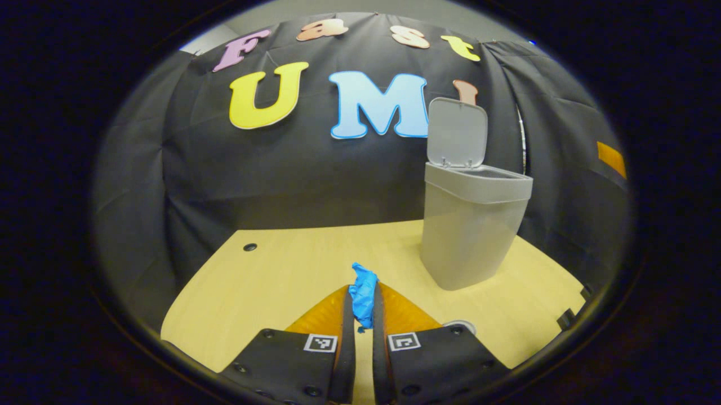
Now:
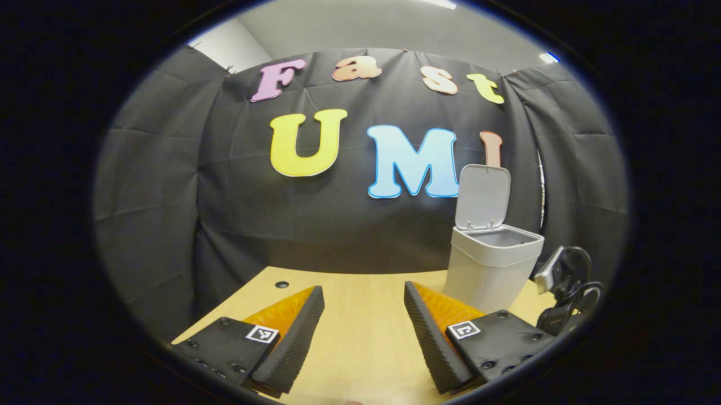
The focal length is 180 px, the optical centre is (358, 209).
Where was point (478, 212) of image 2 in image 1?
[453, 150]
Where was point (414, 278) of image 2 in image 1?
[389, 228]
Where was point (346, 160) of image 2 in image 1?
[307, 107]
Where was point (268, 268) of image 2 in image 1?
[237, 232]
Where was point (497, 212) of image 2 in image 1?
[475, 152]
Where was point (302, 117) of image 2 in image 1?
[261, 74]
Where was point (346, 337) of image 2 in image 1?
[318, 296]
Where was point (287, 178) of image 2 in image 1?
[246, 132]
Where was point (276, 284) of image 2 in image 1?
[244, 248]
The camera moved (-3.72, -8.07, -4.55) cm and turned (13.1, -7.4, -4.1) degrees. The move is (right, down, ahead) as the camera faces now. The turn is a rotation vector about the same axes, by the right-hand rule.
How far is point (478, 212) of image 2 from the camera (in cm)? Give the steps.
Same point in image 1: (453, 150)
Lens distortion: too large to triangulate
Estimated depth ≈ 47.8 cm
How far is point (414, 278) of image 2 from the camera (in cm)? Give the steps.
Same point in image 1: (389, 228)
Lens distortion: too large to triangulate
Estimated depth ≈ 70.2 cm
